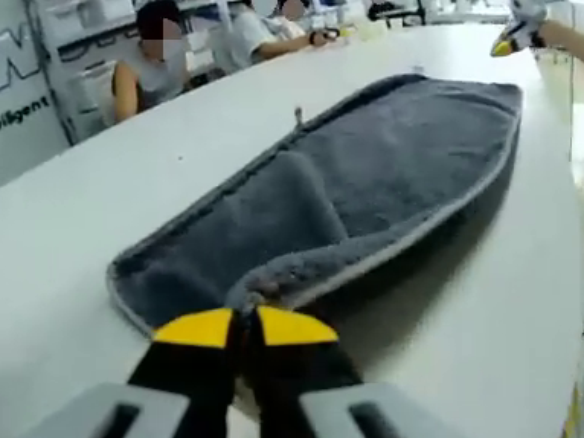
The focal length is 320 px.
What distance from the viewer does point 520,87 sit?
0.49 metres

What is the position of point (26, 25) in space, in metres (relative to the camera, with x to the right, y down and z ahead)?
(-2.364, -1.626, 1.727)

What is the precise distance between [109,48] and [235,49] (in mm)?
1446

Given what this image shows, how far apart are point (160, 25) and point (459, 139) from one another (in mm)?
1553

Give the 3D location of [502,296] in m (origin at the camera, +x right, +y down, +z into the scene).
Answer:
(0.155, 0.064, 0.196)

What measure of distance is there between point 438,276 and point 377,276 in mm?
49

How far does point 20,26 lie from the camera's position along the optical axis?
1686 millimetres

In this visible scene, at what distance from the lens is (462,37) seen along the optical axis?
111.1 centimetres

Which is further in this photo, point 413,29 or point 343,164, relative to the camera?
point 413,29

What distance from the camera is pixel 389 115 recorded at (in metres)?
0.49

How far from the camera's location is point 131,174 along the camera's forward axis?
527 millimetres

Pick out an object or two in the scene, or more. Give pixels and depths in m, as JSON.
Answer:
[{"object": "grey towel", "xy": [374, 170], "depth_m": 0.362}, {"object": "white table", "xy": [69, 254], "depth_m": 0.343}]

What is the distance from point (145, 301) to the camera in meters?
0.25

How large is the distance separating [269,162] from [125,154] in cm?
40.2

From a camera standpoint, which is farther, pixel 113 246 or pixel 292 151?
pixel 292 151

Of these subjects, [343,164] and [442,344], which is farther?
[343,164]

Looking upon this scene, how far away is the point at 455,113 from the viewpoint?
44.6 cm

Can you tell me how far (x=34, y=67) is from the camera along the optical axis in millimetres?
1953
